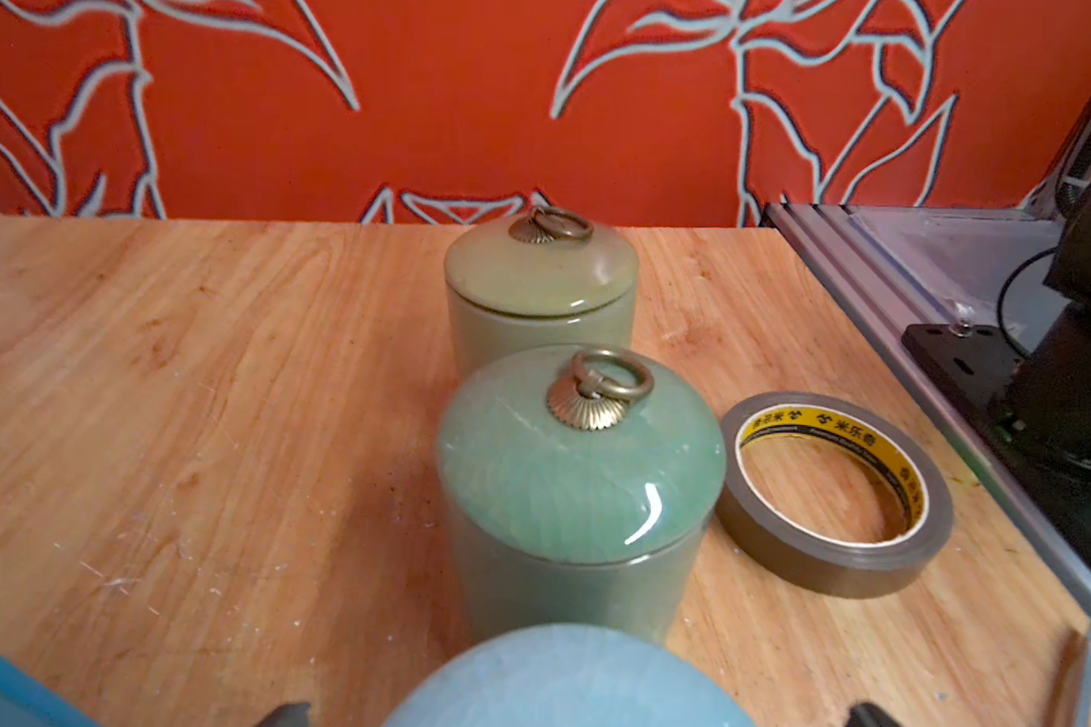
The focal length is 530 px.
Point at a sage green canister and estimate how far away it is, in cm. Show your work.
Pixel: (578, 435)
Endpoints: (444, 491), (718, 495)
Apparent span = sqrt((718 - 444)**2 + (495 - 491)**2) = 274 px
Physical span ~ 7.0 cm
Depth = focal length * physical span / apparent span = 530 * 7.0 / 274 = 13.5 cm
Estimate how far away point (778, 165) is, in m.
0.496
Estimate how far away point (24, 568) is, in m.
0.200
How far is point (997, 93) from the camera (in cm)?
46.7
